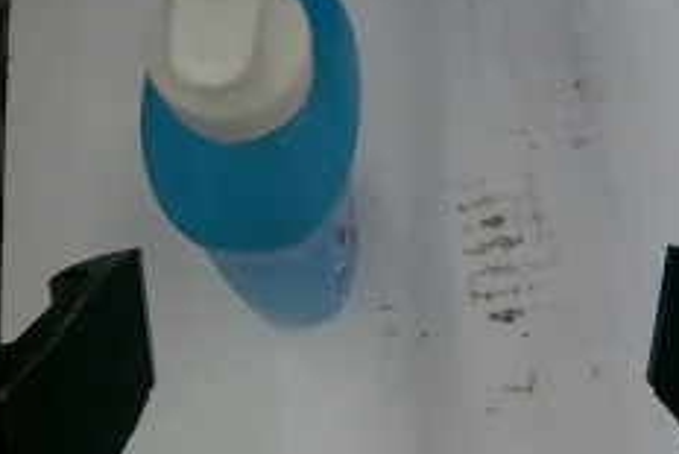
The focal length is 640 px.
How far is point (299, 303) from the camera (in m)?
0.24
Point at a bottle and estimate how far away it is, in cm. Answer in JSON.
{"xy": [250, 106], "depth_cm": 11.9}
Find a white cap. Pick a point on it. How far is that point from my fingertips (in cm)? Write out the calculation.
Where the fingertips would meet: pixel (383, 279), depth ≈ 11.2 cm
White cap: pixel (226, 30), depth ≈ 11.1 cm
Ahead = object depth - fingertip depth = 11.1 - 11.2 = -0.1 cm
Right of the fingertips ≈ -2.7 cm
Down from the fingertips ≈ -4.3 cm
Distance = √(ahead² + right² + down²) = √((-0.1)² + (-2.7)² + (-4.3)²) = 5.1 cm
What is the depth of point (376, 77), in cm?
32.6
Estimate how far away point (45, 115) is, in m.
0.33
